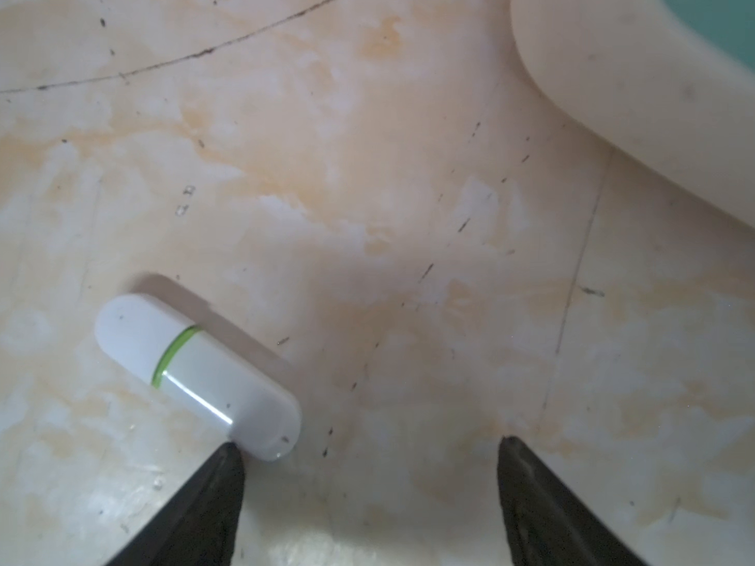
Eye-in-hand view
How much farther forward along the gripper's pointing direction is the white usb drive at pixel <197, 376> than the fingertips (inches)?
0.3 inches
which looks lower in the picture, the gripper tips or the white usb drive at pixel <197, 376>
The gripper tips
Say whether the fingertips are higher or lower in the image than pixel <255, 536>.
Higher
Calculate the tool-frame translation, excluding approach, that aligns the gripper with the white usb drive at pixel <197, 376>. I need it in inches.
Left 1.8 inches, up 0.8 inches
